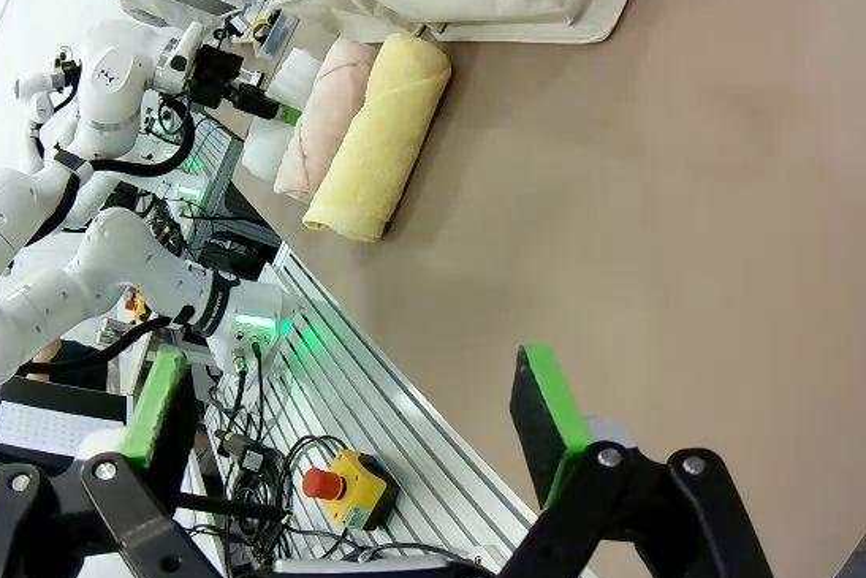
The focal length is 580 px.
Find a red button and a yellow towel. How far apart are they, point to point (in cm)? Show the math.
Red button: pixel (325, 485), depth ≈ 63.0 cm
Yellow towel: pixel (357, 198), depth ≈ 55.9 cm
Difference across the image ≈ 33.7 cm
Depth difference = 63.0 - 55.9 = 7.1 cm
Total distance = √(difference across the image² + depth difference²) = √(33.7² + 7.1²) = 34.4 cm
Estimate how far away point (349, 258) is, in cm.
64.9
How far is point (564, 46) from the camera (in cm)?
45.3
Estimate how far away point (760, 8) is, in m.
0.295
